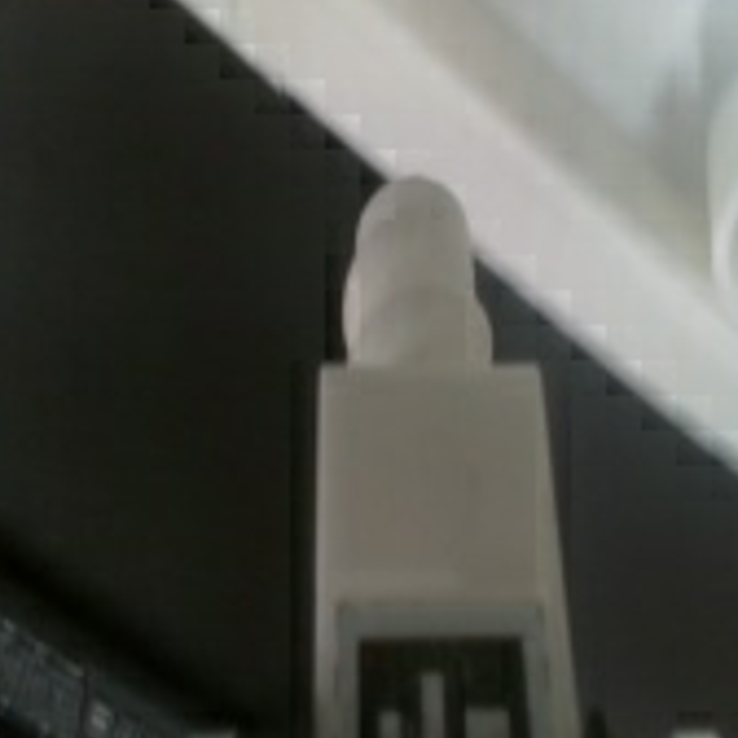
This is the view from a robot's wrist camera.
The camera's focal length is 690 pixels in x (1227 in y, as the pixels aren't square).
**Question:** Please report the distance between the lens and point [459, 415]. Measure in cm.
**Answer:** Approximately 8.0 cm.

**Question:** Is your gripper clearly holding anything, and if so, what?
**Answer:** Nothing clearly visible in its grip

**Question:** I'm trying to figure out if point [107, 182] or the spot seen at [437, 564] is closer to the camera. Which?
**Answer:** The spot seen at [437, 564].

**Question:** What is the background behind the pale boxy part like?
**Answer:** Mostly dark, almost black

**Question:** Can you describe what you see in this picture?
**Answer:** A blurry close-up shows a pale boxy part with a rounded knob on its end, in front of a dark area and a wide white diagonal band.

